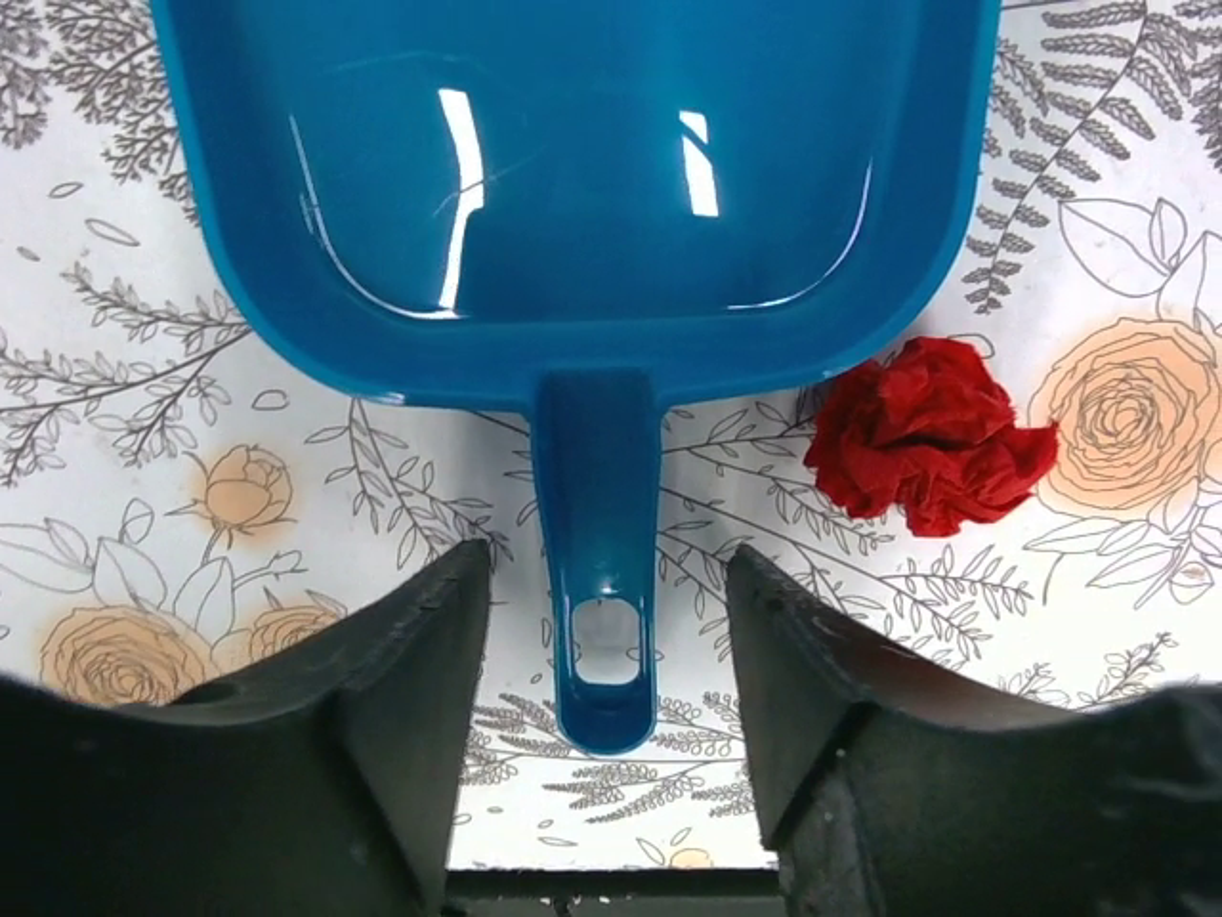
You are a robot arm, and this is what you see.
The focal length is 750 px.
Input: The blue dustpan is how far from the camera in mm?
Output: 128 millimeters.
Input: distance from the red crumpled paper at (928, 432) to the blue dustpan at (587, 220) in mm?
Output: 67 millimeters.
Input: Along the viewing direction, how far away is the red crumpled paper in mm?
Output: 122 millimeters.
